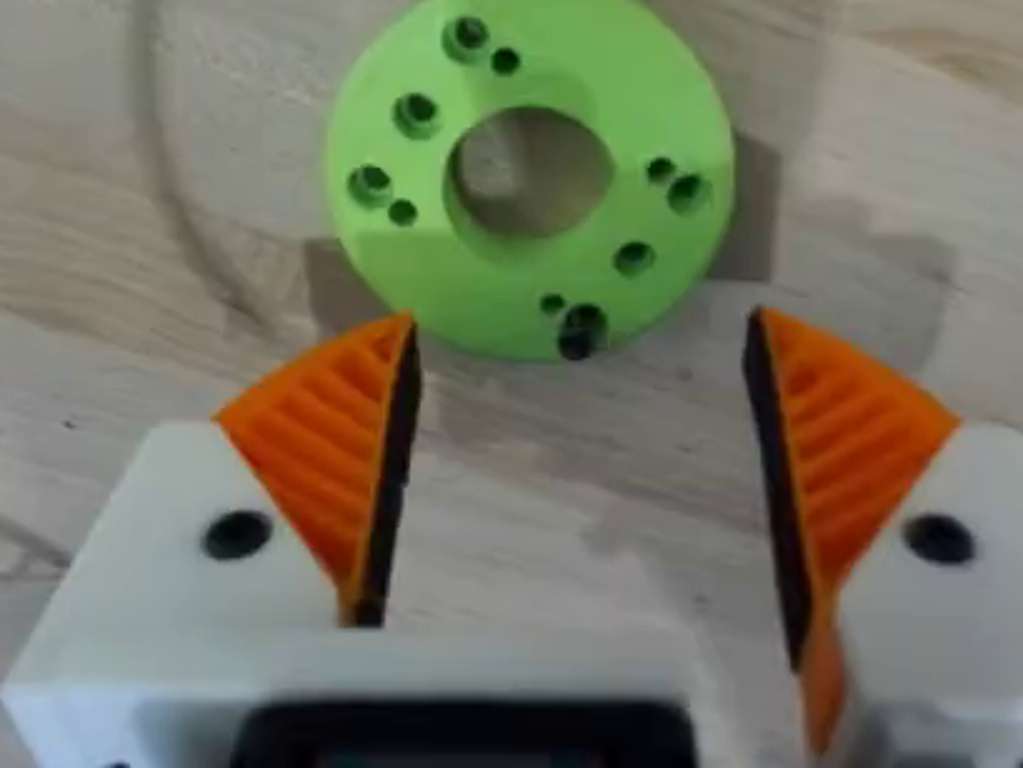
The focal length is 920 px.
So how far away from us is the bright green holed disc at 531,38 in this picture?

Depth: 18.3 centimeters.

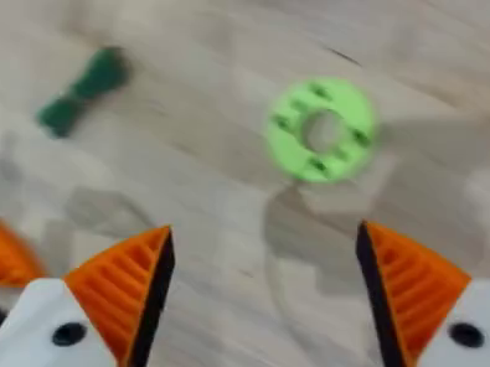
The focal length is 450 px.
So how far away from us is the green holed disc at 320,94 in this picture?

Depth: 37.7 centimeters.

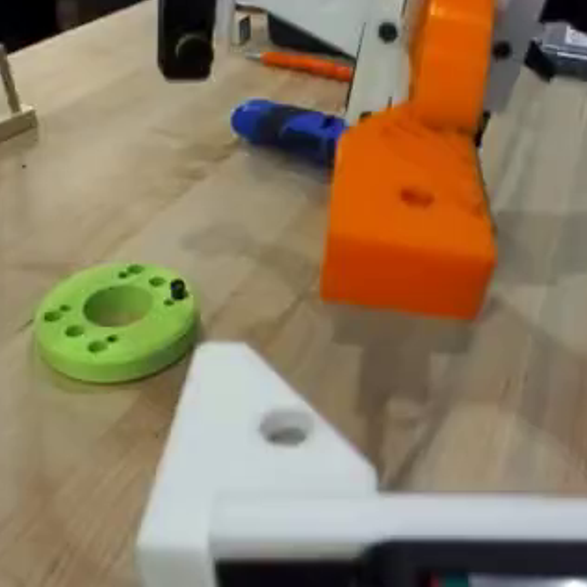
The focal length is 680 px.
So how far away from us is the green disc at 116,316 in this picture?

Depth: 40.3 centimeters.

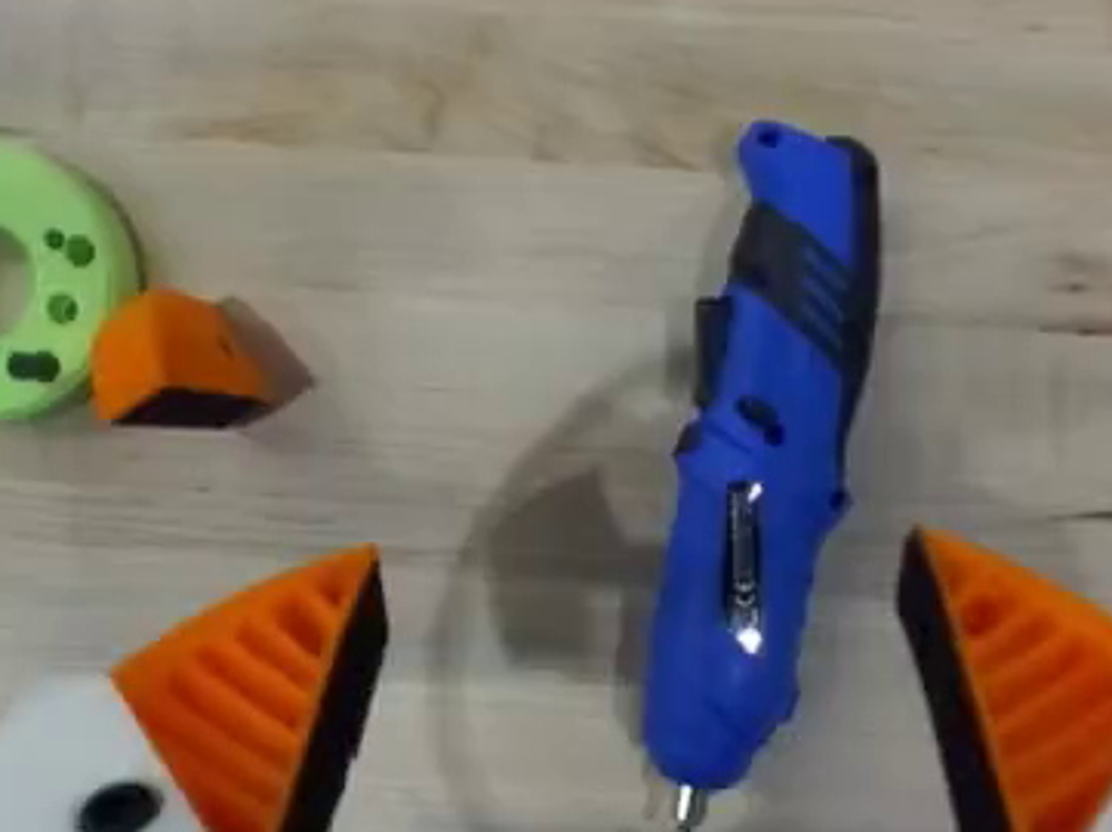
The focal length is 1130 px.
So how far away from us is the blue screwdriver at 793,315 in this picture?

Depth: 33.8 centimeters.

